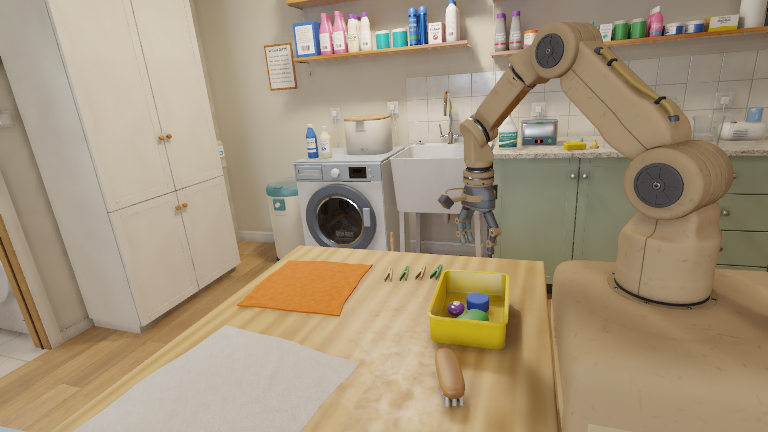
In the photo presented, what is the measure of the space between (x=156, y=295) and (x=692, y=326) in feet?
8.52

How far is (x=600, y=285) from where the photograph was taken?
21.75 inches

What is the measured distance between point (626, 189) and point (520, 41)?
7.103 ft

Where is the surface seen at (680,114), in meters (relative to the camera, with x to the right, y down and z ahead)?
(0.356, -0.122, 0.484)

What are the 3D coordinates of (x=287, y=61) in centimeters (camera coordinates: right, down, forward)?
(-72.9, -116.7, 304.1)

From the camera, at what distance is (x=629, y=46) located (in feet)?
7.70

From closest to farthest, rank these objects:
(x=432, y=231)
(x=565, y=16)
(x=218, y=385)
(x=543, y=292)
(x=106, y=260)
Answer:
(x=218, y=385) → (x=543, y=292) → (x=106, y=260) → (x=565, y=16) → (x=432, y=231)

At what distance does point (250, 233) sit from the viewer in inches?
144.87

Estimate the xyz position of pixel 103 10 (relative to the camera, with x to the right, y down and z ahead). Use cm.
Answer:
(-141.6, -103.7, 203.3)

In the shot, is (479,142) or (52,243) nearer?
(479,142)

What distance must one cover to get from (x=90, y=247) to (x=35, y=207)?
1.115 feet

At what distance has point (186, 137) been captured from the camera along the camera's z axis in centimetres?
255.8

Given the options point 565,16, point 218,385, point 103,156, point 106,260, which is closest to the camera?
point 218,385

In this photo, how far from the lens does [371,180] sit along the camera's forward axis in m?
2.47

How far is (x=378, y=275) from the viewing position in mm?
1069

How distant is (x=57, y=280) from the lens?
228.9cm

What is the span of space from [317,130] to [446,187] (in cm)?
129.6

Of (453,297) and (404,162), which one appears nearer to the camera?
(453,297)

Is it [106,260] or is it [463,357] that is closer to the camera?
[463,357]

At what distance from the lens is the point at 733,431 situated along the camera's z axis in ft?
1.26

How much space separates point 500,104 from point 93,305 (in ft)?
8.80

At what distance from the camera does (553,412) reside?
23.49 inches

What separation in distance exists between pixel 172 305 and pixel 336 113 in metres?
1.72
